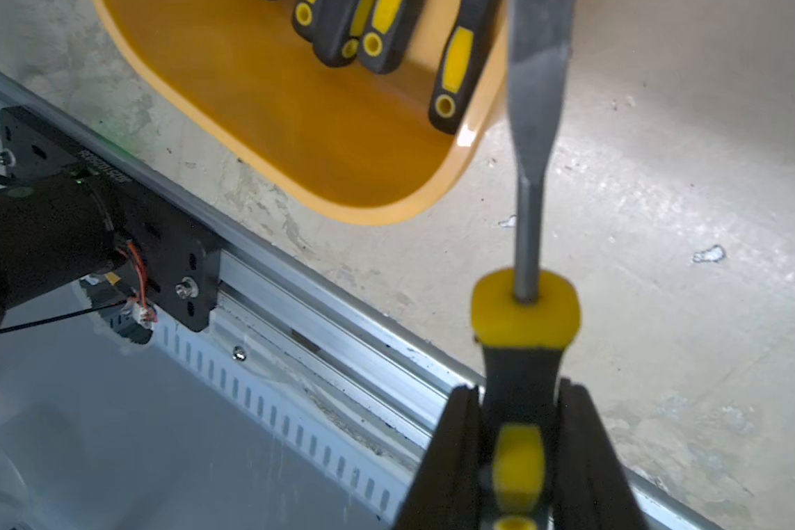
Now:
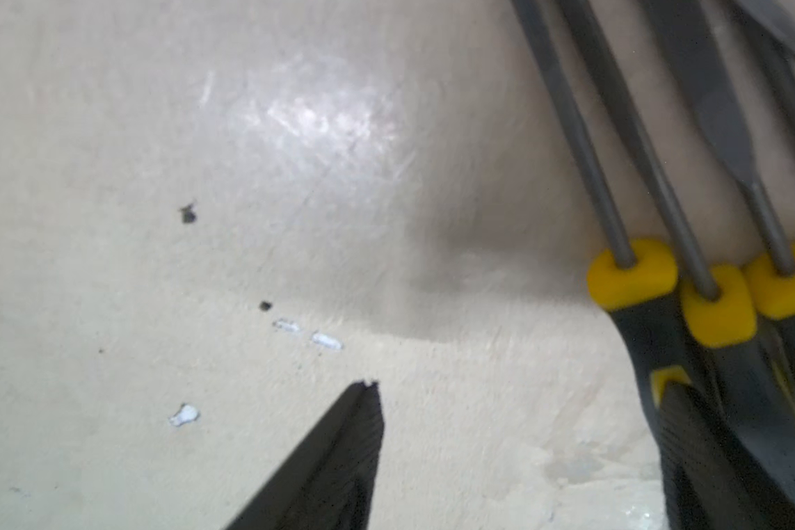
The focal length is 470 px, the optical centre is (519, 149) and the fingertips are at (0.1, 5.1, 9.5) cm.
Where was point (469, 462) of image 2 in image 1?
out of view
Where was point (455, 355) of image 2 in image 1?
out of view
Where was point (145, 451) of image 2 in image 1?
[653, 273]
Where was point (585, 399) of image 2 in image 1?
out of view
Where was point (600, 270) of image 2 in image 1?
out of view
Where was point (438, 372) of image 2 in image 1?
out of view
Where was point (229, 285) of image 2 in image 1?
out of view
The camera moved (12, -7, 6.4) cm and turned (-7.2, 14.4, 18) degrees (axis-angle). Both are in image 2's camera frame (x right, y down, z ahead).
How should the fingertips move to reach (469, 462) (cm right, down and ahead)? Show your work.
Match in image 1: out of view, so can't triangulate
Depth ≈ 13.1 cm
Right of the camera ≈ -1.4 cm
Down from the camera ≈ 8.2 cm
From the fingertips = (right, down, depth) - fingertips = (-1.4, 8.2, 13.1) - (0.1, 5.1, 9.5) = (-1.5, 3.1, 3.6) cm
Between the fingers? no
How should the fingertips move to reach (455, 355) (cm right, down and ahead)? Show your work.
Match in image 1: out of view, so can't triangulate
Depth ≈ 11.2 cm
Right of the camera ≈ -1.5 cm
Down from the camera ≈ 4.6 cm
From the fingertips = (right, down, depth) - fingertips = (-1.5, 4.6, 11.2) - (0.1, 5.1, 9.5) = (-1.6, -0.5, 1.7) cm
Between the fingers? no
